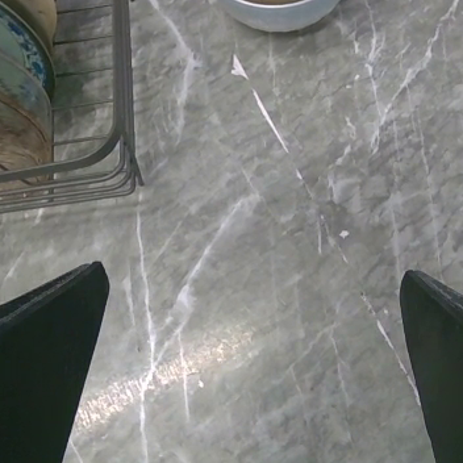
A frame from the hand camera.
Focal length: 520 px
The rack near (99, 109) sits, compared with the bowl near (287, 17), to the left in the photo.
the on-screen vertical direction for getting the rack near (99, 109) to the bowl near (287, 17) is up
